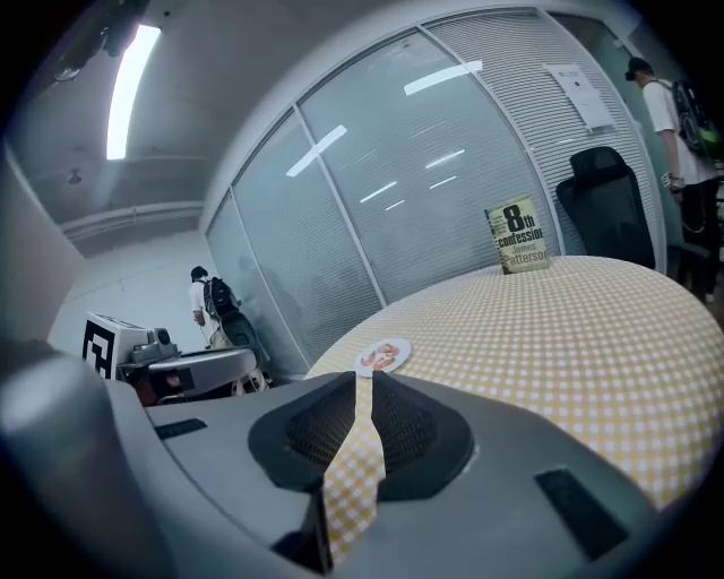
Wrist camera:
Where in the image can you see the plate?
column 385, row 355
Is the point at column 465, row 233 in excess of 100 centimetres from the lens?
nope
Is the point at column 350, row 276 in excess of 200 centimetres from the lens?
nope
